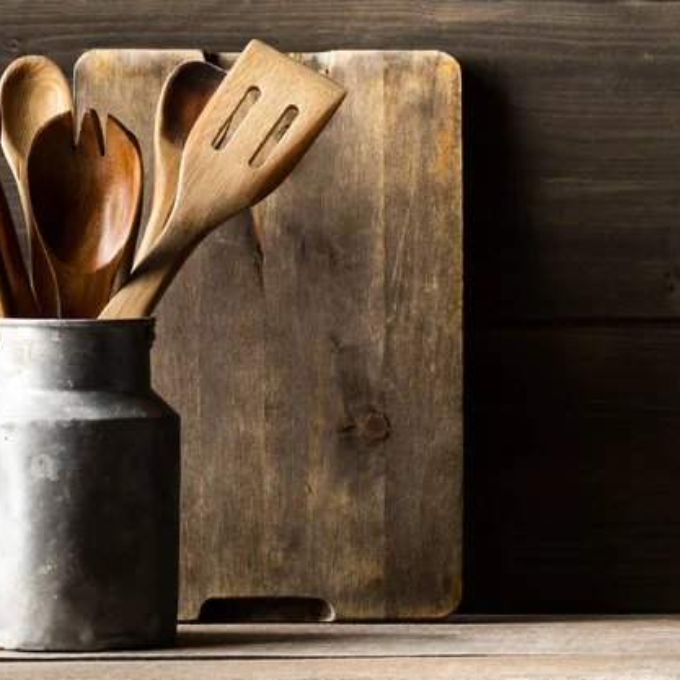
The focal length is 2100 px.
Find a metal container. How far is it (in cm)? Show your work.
Pixel: (69, 491)
Edges: (69, 322), (69, 648)
Size in the image = 648 - 322 = 326 px
Real size: about 19.0 cm
Depth = focal length * real size / size in the image = 2100 * 19.0 / 326 = 122.4 cm
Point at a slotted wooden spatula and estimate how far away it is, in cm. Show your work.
Pixel: (234, 162)
Edges: (119, 315), (302, 67)
Size in the image = sqrt((302 - 119)^2 + (315 - 67)^2) = 308 px
Real size: about 18.7 cm
Depth = focal length * real size / size in the image = 2100 * 18.7 / 308 = 127.5 cm
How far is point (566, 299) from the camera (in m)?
1.437
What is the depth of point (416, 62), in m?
1.392
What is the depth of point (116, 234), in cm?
126.8
